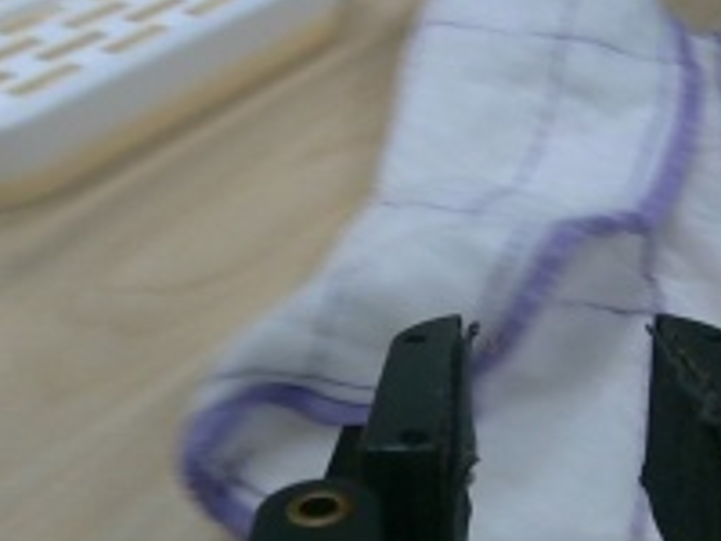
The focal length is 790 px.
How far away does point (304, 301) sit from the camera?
19.1cm

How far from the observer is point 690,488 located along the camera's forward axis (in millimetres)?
82

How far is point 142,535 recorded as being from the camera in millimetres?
164

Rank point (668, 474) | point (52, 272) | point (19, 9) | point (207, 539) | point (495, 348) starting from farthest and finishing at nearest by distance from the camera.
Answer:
point (19, 9) > point (52, 272) > point (495, 348) > point (207, 539) > point (668, 474)

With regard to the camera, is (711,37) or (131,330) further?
(711,37)

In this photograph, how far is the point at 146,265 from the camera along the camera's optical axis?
0.701 feet

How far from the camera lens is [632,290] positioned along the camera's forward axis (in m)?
0.208

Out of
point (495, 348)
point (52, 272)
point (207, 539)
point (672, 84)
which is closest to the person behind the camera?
point (207, 539)

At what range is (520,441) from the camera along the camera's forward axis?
0.180m

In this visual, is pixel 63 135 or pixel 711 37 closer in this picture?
pixel 63 135

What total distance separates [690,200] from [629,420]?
8.9 cm

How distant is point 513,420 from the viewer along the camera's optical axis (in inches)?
7.25

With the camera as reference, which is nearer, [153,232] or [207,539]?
[207,539]

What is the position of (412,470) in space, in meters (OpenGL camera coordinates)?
(0.005, -0.019, -0.072)

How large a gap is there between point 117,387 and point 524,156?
123 millimetres

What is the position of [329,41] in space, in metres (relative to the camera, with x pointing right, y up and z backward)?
(-0.009, 0.081, -0.289)

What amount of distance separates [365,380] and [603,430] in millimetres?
59

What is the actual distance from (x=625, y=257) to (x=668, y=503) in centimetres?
12.8

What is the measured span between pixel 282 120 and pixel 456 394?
185mm

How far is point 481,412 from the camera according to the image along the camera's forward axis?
18.5cm

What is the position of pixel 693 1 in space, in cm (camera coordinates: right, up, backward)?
(14.6, 11.9, -33.2)

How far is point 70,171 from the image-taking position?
0.747 ft

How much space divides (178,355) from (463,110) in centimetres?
10.7
